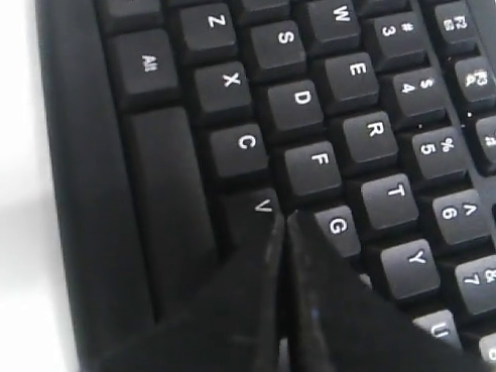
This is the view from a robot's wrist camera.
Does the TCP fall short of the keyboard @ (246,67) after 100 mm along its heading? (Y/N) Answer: N
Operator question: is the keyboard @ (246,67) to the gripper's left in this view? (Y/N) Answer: Y
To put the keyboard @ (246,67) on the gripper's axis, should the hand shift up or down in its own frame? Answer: up
